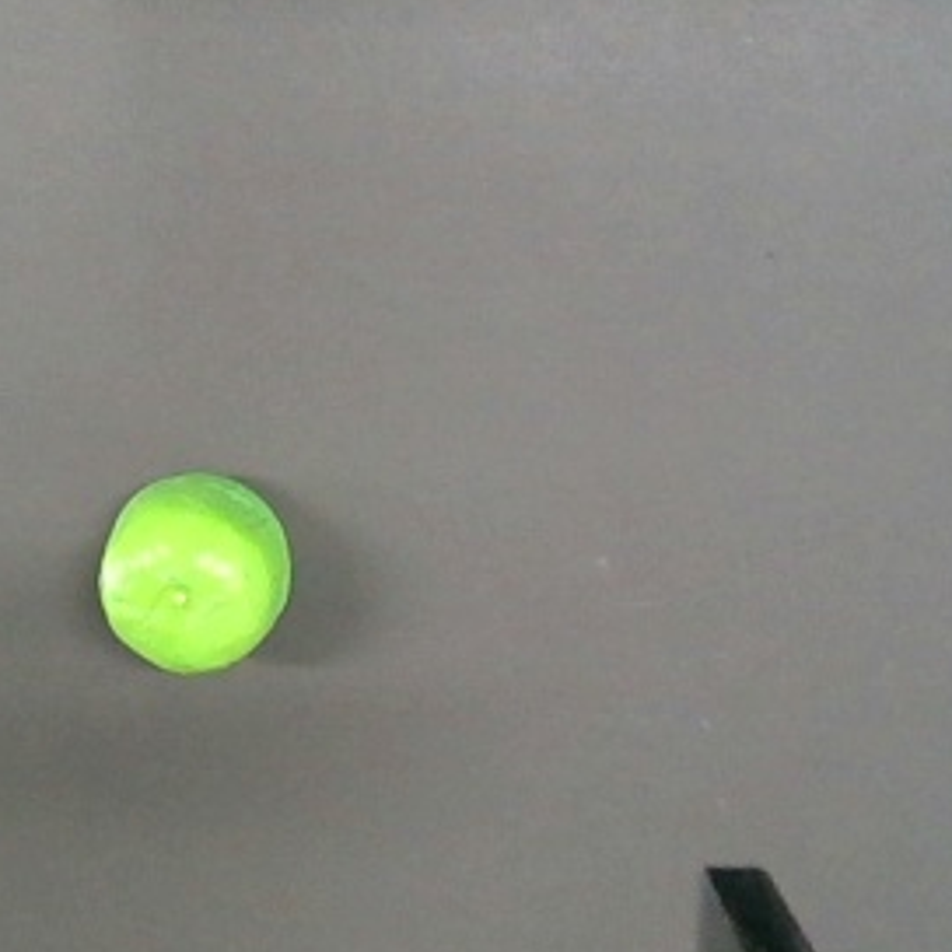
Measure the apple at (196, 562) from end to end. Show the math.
Real size ≈ 8.1 cm
Edges: (196, 474), (196, 673)
Apparent size = 673 - 474 = 199 px
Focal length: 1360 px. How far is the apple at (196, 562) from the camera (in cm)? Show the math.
Distance from the camera = focal length × real size / apparent size = 1360 × 8.1 / 199 = 55.4 cm
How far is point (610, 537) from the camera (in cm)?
57.7
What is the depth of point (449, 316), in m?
0.564
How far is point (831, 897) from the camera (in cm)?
60.1
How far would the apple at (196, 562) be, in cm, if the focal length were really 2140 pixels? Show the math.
Distance from the camera = focal length × real size / apparent size = 2140 × 8.1 / 199 = 87.1 cm
